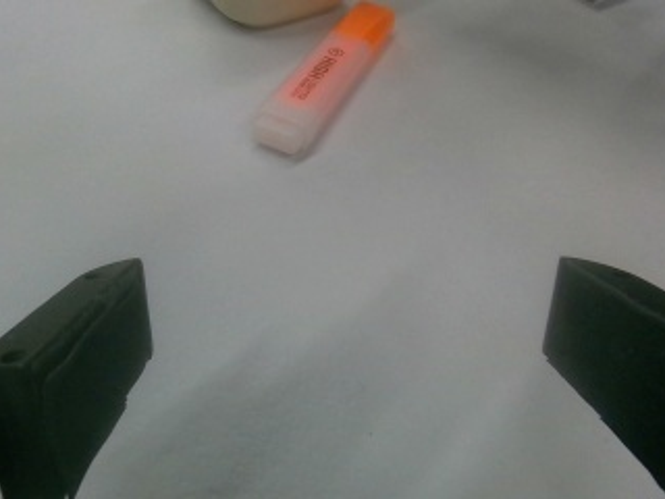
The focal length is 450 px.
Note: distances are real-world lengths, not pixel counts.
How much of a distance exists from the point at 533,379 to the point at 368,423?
0.054 m

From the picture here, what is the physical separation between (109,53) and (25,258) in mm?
119

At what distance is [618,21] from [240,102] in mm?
251

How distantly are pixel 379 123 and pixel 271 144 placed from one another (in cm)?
5.3

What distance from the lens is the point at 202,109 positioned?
19.2cm

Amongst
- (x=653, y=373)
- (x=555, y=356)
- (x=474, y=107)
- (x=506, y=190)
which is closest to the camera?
(x=653, y=373)

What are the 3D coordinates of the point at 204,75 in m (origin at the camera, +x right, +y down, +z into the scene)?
(-0.060, -0.081, 0.207)

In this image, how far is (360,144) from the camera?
0.192 m

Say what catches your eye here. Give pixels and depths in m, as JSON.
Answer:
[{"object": "orange highlighter", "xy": [325, 77], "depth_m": 0.194}]

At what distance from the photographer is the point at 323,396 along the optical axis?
128 mm

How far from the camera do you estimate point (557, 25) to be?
0.279m

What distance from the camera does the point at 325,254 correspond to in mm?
157

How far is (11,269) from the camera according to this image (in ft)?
0.444

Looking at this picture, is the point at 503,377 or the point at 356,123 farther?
the point at 356,123

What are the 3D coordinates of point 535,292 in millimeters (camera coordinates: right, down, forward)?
(70, 15, 160)

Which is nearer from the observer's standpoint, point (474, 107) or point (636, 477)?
point (636, 477)

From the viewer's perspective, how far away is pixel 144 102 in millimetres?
190

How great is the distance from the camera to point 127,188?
16.1cm
